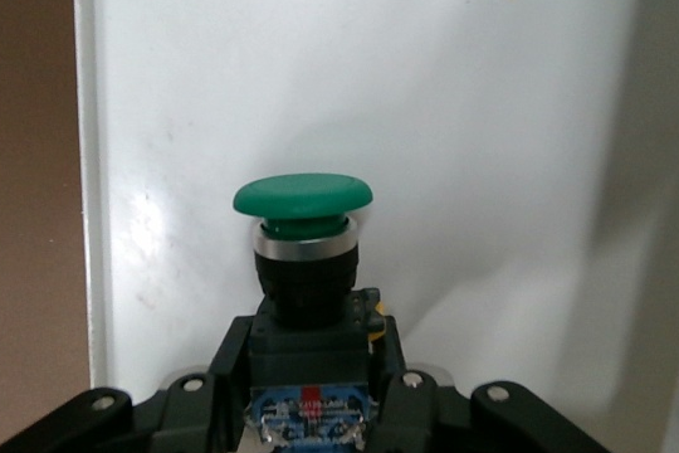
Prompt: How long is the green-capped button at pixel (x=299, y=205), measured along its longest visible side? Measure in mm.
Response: 37

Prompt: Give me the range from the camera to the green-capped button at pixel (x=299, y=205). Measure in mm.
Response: 130

